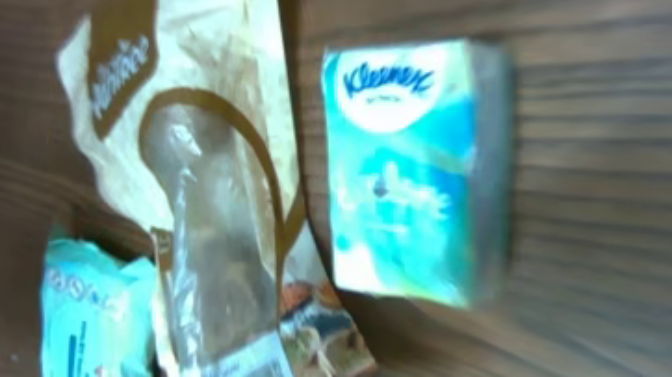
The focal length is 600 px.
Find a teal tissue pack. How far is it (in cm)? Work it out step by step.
Position in the image: (414, 97)
Edges: (414, 46), (429, 298)
Apparent span = sqrt((429 - 414)^2 + (298 - 46)^2) = 252 px
True span: about 7.0 cm
Distance = focal length * true span / apparent span = 600 * 7.0 / 252 = 16.7 cm
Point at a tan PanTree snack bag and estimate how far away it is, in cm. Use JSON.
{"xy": [171, 56], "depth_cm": 20.0}
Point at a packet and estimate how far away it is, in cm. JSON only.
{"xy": [97, 288], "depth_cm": 29.9}
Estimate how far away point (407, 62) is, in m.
0.17
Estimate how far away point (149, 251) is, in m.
0.30
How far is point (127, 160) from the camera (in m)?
0.24
